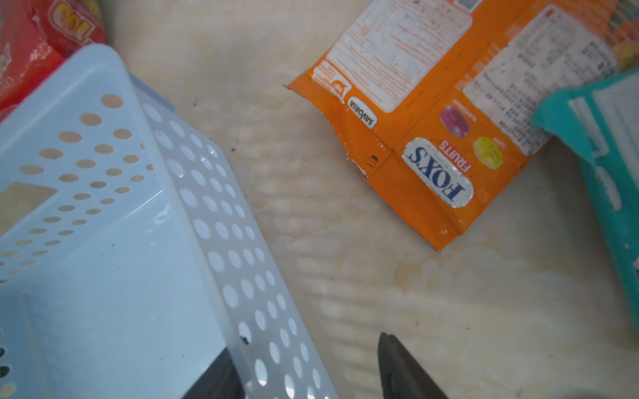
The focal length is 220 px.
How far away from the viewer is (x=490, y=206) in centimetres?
13.1

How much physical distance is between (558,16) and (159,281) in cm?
29.3

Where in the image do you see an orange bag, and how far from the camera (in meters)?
[414, 145], 0.130 meters

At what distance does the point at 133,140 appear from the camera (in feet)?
0.408

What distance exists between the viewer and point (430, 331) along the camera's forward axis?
135mm

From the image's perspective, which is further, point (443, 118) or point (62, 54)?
point (62, 54)

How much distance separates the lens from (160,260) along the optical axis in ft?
0.567

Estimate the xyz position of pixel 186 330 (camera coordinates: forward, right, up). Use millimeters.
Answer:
(164, -94, -81)

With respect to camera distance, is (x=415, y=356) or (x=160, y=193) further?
(x=160, y=193)

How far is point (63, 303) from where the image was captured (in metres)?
0.184

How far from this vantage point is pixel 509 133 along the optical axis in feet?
0.396

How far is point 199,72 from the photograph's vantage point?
18.2cm

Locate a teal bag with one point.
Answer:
[608, 173]

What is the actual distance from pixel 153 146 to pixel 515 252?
18.5cm

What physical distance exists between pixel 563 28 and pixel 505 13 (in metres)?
0.028

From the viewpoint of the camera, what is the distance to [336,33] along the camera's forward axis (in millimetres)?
156

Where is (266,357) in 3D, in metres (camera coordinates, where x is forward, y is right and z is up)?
(0.085, -0.019, -0.052)

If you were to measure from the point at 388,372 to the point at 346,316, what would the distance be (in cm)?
6.8

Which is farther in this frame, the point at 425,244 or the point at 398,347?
the point at 425,244
